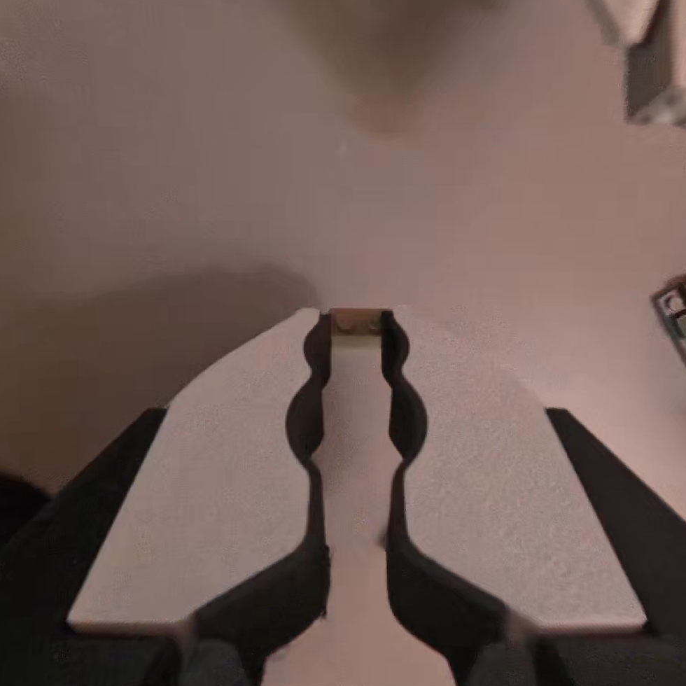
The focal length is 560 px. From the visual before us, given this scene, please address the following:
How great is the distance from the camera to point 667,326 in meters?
0.193

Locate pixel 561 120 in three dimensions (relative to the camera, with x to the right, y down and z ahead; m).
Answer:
(0.074, -0.075, 0.188)

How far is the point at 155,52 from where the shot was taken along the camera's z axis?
180mm

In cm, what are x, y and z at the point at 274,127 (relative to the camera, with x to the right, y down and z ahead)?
(-2.2, -7.0, 18.3)

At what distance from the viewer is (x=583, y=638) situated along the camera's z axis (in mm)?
61

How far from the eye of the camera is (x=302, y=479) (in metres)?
0.081

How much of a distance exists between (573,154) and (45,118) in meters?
0.170

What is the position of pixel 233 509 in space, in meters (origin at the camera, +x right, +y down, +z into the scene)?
(-0.015, 0.023, 0.077)

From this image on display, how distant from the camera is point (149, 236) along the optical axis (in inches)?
7.16

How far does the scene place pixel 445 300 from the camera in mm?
188

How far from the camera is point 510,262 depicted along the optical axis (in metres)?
0.189

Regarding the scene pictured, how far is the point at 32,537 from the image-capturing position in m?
0.074

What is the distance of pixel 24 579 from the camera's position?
0.068 metres
